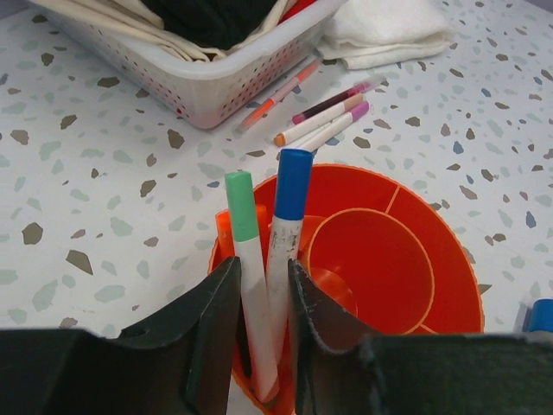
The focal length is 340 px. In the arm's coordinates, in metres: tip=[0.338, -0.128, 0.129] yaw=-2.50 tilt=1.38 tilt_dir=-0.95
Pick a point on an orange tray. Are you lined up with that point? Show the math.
Orange tray: pixel (415, 211)
Where the gripper would land if lowered vertically: (262, 270)
Error right in the picture ≈ 0.097 m
Error up in the picture ≈ 0.053 m
Picture right, in the arm's axes = (cos(yaw), sin(yaw)) = (cos(-2.50), sin(-2.50)) = (-0.801, -0.598)
Picture up, in the arm's axes = (-sin(yaw), cos(yaw)) = (0.598, -0.801)
Move = error right · picture right + error up · picture up = 0.097 · (-0.801, -0.598) + 0.053 · (0.598, -0.801) = (-0.046, -0.100) m
New position = tip + move = (0.338, -0.128) + (-0.046, -0.100) = (0.292, -0.228) m
Distance to move = √((-0.046)² + (-0.100)²) = 0.110 m
Lined up (within 0.02 m)? 0.110 ≥ 0.02, so no
